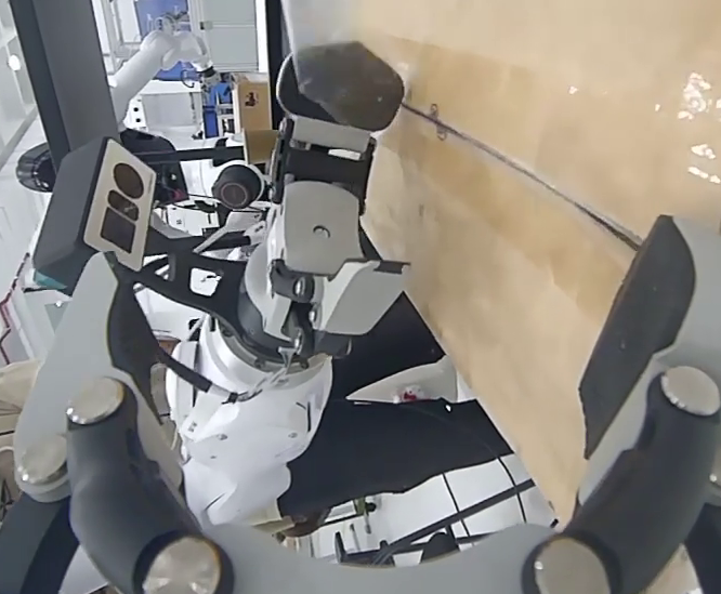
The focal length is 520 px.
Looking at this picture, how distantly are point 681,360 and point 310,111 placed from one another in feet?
0.653

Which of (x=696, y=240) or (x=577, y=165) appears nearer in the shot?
(x=696, y=240)

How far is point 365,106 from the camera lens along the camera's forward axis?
0.234m

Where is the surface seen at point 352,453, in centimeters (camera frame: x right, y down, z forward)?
(-1.5, 25.9, 94.9)

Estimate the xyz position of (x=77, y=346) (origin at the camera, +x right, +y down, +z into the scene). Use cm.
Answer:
(-4.9, 0.8, 9.7)

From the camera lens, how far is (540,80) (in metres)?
0.150

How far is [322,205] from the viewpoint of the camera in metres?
0.250

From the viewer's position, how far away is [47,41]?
61.2 centimetres

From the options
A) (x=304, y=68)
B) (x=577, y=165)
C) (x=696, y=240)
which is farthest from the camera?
(x=304, y=68)

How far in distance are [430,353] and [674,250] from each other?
1100mm

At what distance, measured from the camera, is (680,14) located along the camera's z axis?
99 millimetres

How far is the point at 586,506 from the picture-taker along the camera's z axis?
0.072 m

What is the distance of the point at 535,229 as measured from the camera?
167 mm

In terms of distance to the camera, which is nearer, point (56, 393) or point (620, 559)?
point (620, 559)

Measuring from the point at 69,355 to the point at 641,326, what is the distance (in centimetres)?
9.7

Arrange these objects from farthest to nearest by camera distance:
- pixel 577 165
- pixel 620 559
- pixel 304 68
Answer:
1. pixel 304 68
2. pixel 577 165
3. pixel 620 559

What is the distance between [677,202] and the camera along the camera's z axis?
109 millimetres

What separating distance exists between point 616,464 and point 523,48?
0.434ft

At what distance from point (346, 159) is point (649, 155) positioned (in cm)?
16.6

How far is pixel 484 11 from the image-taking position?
172 mm

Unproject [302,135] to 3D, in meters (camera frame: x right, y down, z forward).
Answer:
(-0.029, -0.074, 0.241)

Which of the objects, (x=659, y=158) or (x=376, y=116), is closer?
(x=659, y=158)

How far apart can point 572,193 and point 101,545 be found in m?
0.130
